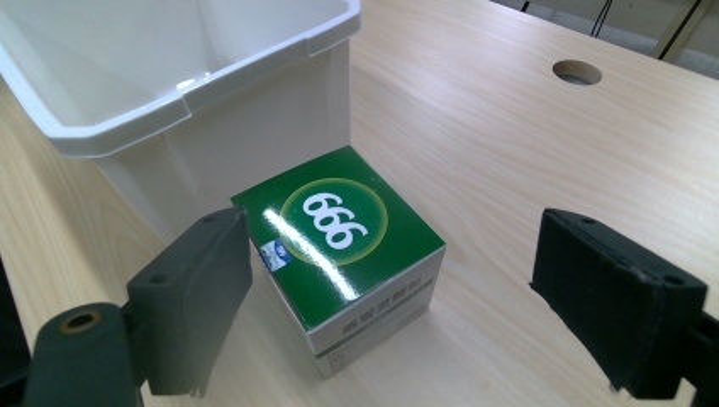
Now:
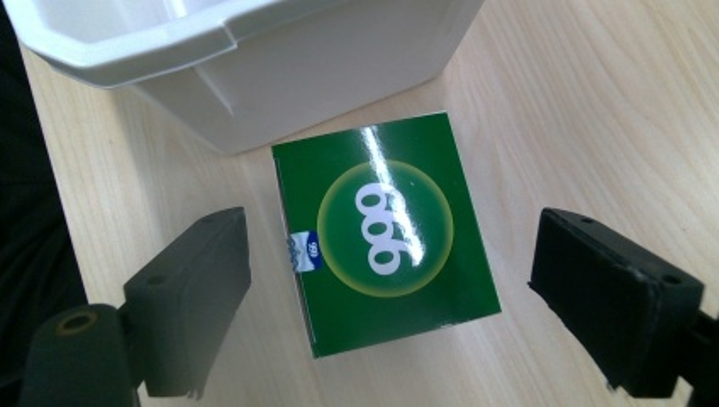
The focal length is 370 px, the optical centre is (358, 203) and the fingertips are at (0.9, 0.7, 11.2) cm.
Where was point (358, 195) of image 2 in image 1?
[305, 205]
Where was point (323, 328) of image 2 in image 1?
[306, 305]
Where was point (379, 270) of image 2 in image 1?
[337, 246]
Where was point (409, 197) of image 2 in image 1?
[344, 196]
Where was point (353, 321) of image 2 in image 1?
[330, 289]
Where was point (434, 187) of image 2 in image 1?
[361, 184]
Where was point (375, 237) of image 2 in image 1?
[327, 226]
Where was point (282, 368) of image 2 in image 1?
out of view
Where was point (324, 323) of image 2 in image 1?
[306, 300]
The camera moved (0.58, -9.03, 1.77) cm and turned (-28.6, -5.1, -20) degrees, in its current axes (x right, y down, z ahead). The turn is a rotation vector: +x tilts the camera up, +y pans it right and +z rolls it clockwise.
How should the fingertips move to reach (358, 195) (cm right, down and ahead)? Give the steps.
Same point in image 1: (305, 205)
Lens distortion: small
With the camera's turn undone = (305, 205) rotated by (28.6, 5.1, 20) degrees = (371, -7)
Parallax in y = -7 - 195 = -202 px
Pixels from centre = -7 - 203 = -210 px
Depth = (focal length * move down - pixels from centre * move ahead) / parallax = (370 * (-9.03) - (-210) * 1.77) / (-202) = (-3341.1 - (-371.7)) / (-202) = -2969.4 / (-202) = 14.7 cm
Right of the camera = (x - centre x) * depth / focal length = (358 - 358) * 14.7 / 370 = 0.0 cm
Down from the camera = (y - centre y) * depth / focal length = (195 - 203) * 14.7 / 370 = -0.3 cm
From the fingertips = (right, down, depth) - fingertips = (0.0, -0.3, 14.7) - (0.9, 0.7, 11.2) = (-0.9, -1.0, 3.5) cm
Between the fingers? no
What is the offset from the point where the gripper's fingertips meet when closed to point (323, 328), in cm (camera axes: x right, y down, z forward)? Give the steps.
Same point in image 1: (306, 305)
Lens distortion: small
With the camera's turn undone = (306, 305) rotated by (28.6, 5.1, 20) degrees = (340, 102)
Parallax in y = 102 - 328 = -226 px
Pixels from centre = 102 - 203 = -101 px
Depth = (focal length * move down - pixels from centre * move ahead) / parallax = (370 * (-9.03) - (-101) * 1.77) / (-226) = (-3341.1 - (-178.77)) / (-226) = -3162.33 / (-226) = 14.0 cm
Right of the camera = (x - centre x) * depth / focal length = (323 - 358) * 14.0 / 370 = -1.3 cm
Down from the camera = (y - centre y) * depth / focal length = (328 - 203) * 14.0 / 370 = 4.7 cm
From the fingertips = (right, down, depth) - fingertips = (-1.3, 4.7, 14.0) - (0.9, 0.7, 11.2) = (-2.2, 4.0, 2.8) cm
Between the fingers? no
